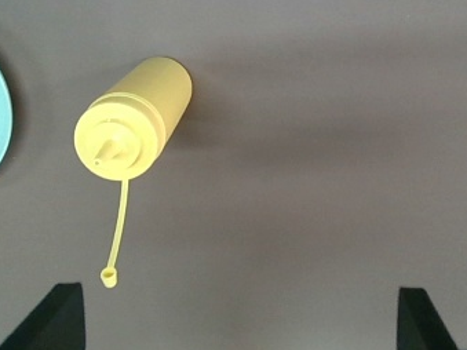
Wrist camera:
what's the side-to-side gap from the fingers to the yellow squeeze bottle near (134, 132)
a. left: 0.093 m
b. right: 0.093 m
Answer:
a.
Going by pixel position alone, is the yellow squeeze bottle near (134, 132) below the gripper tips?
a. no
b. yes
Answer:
a.
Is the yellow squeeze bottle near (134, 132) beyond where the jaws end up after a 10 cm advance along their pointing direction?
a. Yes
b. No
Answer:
a.
